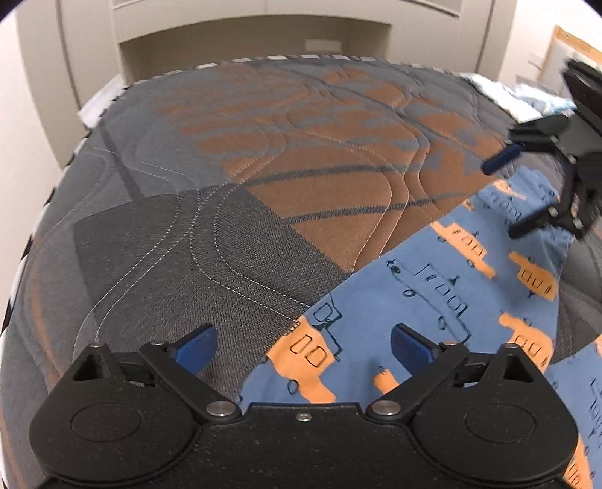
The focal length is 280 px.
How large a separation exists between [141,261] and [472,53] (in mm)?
2081

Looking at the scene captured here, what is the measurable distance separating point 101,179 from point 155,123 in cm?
16.8

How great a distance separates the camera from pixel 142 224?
25.7 cm

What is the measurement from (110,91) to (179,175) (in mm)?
683

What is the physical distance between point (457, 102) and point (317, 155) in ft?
1.885

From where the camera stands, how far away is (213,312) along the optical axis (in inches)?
8.07

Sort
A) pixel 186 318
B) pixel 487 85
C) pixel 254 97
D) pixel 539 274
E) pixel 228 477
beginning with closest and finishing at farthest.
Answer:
pixel 228 477 < pixel 186 318 < pixel 539 274 < pixel 254 97 < pixel 487 85

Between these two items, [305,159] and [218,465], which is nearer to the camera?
[218,465]

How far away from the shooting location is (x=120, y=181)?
0.304 meters

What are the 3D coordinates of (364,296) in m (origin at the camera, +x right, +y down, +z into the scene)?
(0.044, 0.029, 0.213)

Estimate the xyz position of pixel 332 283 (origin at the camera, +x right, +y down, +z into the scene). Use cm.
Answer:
(2.1, 2.0, 22.8)

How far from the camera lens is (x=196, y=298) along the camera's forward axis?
211 mm

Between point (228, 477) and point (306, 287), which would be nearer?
point (228, 477)

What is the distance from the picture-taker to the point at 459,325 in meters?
0.200

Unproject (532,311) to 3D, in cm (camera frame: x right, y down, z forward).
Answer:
(21.5, 5.0, 19.8)

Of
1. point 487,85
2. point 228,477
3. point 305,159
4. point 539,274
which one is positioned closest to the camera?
point 228,477

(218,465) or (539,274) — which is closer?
(218,465)

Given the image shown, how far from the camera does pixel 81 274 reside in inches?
8.43

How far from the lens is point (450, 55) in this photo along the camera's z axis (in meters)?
1.229

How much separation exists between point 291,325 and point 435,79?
97.7 cm

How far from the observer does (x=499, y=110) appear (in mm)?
668

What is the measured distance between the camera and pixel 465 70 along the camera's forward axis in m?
1.316

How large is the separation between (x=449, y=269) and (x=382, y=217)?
88 mm
